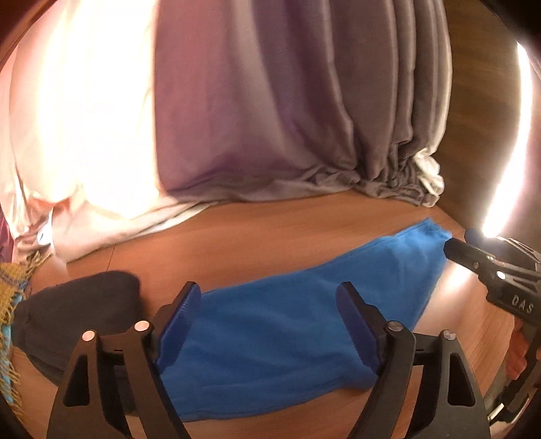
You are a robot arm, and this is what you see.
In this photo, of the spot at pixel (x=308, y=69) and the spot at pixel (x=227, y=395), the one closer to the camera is the spot at pixel (x=227, y=395).
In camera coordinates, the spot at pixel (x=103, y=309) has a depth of 17.8 cm.
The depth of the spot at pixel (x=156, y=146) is 36.6 cm.
